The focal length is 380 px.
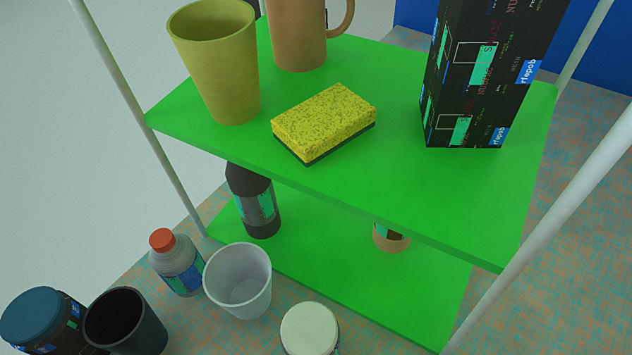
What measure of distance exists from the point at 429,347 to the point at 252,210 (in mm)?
300

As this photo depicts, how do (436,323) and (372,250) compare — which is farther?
(372,250)

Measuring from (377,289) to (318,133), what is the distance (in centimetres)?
28.8

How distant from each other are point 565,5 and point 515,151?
0.472 feet

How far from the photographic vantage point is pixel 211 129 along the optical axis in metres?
0.41

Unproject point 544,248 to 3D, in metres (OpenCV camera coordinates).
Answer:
(0.354, 0.111, 0.585)

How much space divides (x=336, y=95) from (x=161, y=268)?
0.32 metres

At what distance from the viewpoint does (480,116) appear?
340 mm

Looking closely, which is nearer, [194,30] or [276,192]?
[194,30]

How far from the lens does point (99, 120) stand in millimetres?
2263

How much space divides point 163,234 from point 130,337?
0.408 feet

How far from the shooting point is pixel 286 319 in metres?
0.41

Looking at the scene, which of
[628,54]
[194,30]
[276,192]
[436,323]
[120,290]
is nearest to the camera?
[194,30]

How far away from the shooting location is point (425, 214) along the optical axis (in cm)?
32.7

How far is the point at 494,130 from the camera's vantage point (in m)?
0.35

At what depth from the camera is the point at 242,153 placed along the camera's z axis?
1.261ft

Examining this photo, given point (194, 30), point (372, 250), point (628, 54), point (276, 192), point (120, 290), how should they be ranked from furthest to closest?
point (628, 54) → point (276, 192) → point (372, 250) → point (120, 290) → point (194, 30)

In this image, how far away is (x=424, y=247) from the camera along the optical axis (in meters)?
0.58

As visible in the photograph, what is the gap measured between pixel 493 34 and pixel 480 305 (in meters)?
0.23

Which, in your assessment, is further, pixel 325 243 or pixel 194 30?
pixel 325 243

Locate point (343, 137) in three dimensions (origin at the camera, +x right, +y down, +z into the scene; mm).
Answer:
(28, -39, 374)

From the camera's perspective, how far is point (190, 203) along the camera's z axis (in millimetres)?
558

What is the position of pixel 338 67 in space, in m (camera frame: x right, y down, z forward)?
(0.028, -0.136, 0.467)
